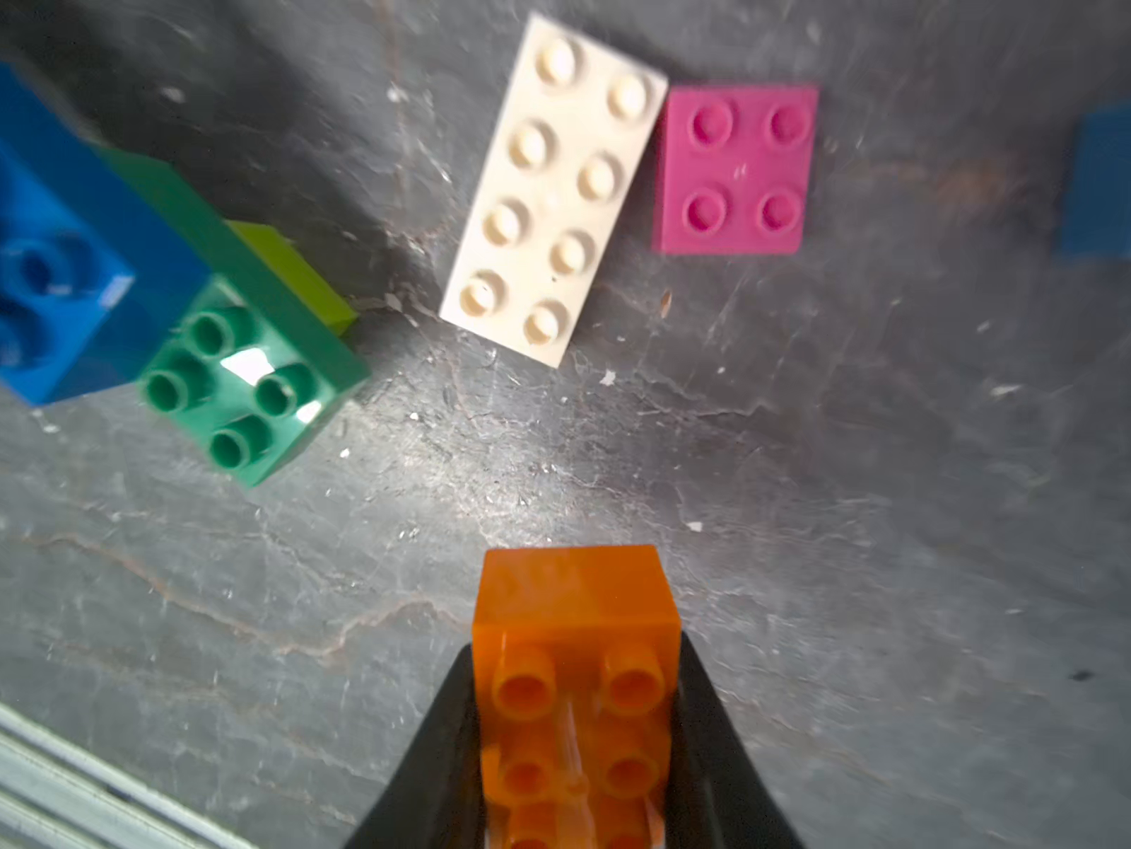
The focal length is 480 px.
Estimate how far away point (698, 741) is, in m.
0.067
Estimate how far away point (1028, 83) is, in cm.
11.7
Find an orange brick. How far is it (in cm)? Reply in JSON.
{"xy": [575, 647], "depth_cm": 7.3}
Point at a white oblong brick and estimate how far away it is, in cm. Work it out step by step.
Location: (553, 191)
Opposite edges: (483, 165), (617, 218)
Apparent span = sqrt((617 - 483)^2 + (218 - 165)^2) = 144 px
Real span: about 3.3 cm
Depth = focal length * real span / apparent span = 480 * 3.3 / 144 = 11.0 cm
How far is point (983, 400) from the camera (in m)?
0.138
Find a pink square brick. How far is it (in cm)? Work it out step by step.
Location: (737, 170)
Opposite edges: (658, 165), (809, 174)
Apparent span = sqrt((809 - 658)^2 + (174 - 165)^2) = 151 px
Real span: about 3.4 cm
Depth = focal length * real span / apparent span = 480 * 3.4 / 151 = 10.8 cm
